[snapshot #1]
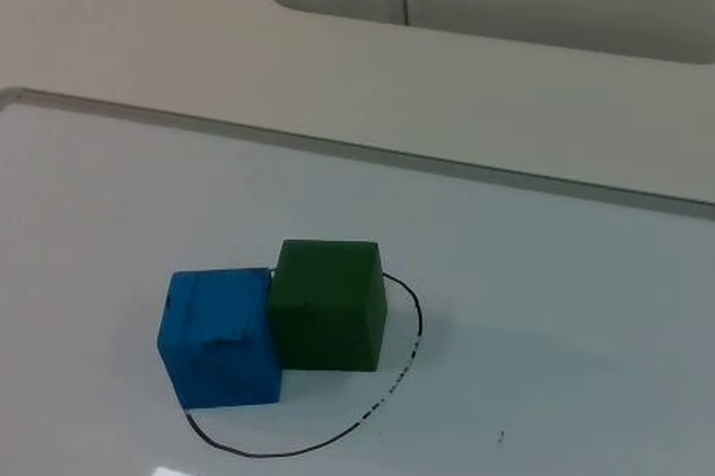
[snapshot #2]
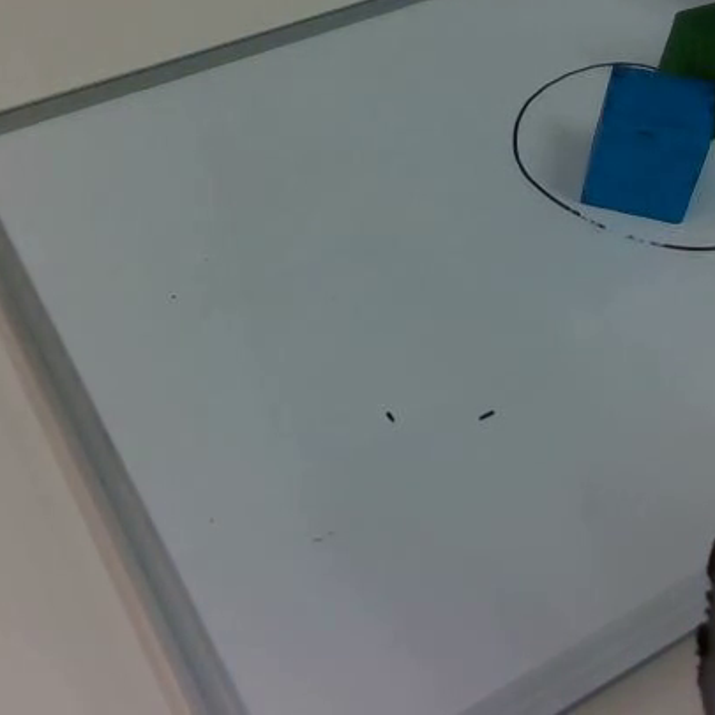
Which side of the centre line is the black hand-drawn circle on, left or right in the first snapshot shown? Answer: left
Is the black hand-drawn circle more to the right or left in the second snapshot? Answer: right
